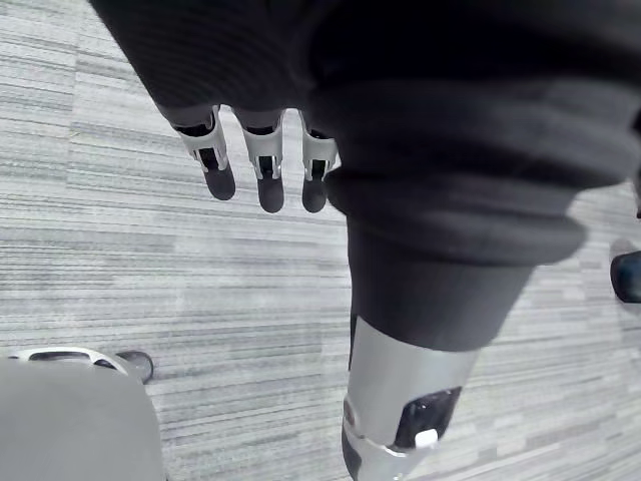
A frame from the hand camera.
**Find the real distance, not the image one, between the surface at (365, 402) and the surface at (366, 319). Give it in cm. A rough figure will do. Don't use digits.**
two centimetres

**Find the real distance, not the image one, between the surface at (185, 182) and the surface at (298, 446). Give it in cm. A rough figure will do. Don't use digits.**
fifty-four centimetres

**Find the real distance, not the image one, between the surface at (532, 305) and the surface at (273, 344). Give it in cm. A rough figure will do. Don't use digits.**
seventy-nine centimetres

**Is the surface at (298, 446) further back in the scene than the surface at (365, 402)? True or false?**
true

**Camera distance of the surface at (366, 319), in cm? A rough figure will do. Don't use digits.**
six centimetres

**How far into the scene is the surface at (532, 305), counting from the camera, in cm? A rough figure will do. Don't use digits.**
ninety-two centimetres

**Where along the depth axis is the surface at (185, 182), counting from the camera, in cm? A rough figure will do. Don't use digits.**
fifty-six centimetres

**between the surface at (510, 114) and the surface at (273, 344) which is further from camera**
the surface at (273, 344)

